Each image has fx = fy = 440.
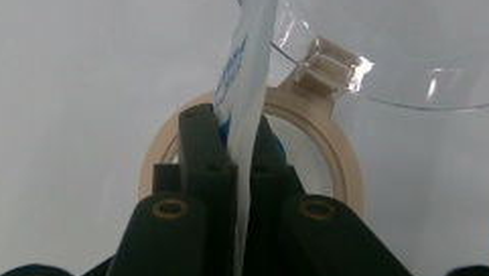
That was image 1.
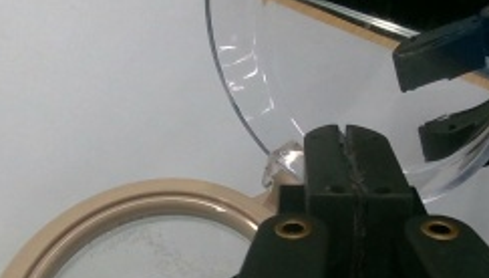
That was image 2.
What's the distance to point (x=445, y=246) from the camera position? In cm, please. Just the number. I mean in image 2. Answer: 6.7
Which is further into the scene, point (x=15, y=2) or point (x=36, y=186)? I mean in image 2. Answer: point (x=15, y=2)
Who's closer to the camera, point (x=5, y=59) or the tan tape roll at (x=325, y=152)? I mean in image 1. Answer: tan tape roll at (x=325, y=152)
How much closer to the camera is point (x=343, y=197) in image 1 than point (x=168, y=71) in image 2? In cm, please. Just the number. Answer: 15.3
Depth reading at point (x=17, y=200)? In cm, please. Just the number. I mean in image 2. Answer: 23.9
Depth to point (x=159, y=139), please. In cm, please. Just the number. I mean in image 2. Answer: 27.0
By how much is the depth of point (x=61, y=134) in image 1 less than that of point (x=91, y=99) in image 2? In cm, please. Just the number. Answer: 4.5
